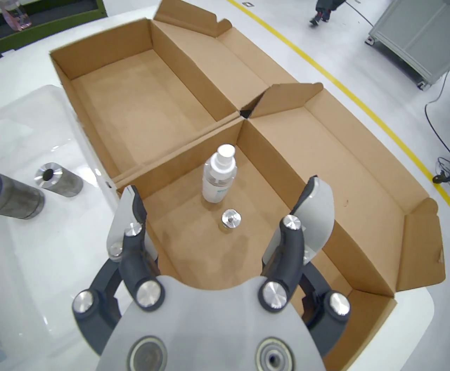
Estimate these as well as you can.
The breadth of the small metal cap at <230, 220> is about one inch.
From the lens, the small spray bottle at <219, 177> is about seven inches away.
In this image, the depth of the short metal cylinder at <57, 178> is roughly nine inches.
